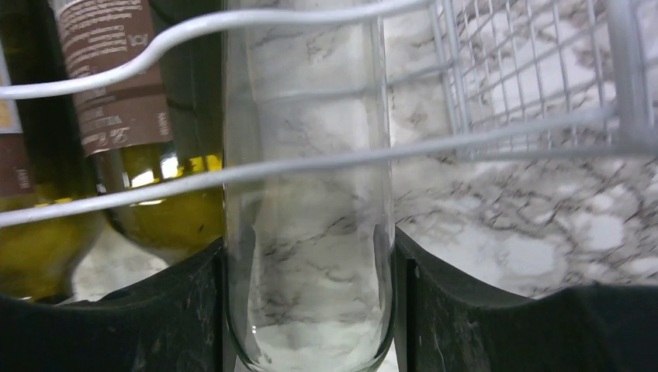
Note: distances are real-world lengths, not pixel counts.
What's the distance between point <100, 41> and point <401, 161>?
~15.2 cm.

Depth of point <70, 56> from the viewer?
~12.8 cm.

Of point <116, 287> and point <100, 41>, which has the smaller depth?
Point <100, 41>.

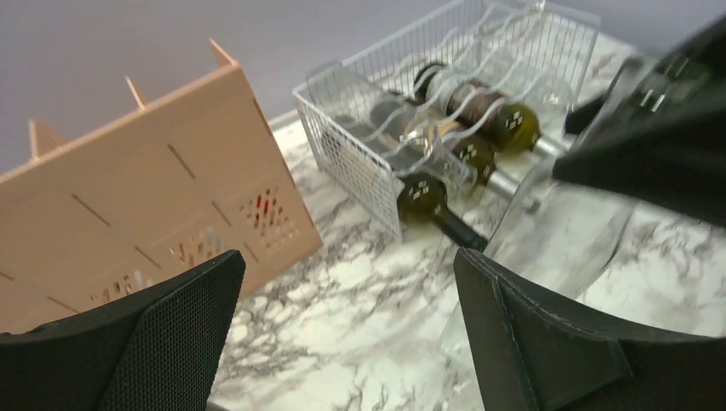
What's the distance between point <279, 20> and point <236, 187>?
~37.1 cm.

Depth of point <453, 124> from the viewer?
~50.1 cm.

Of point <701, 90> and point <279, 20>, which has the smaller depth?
Point <701, 90>.

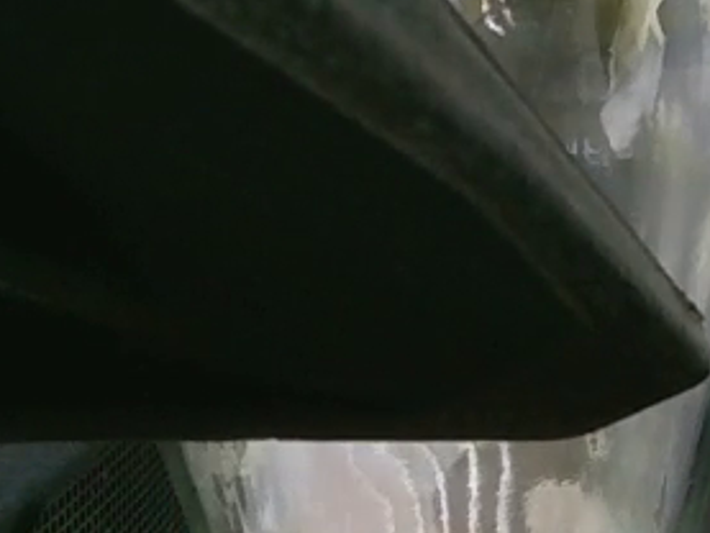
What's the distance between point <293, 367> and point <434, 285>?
~1.0 cm.

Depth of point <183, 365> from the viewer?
~6.6 cm.

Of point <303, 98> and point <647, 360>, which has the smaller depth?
Point <303, 98>.

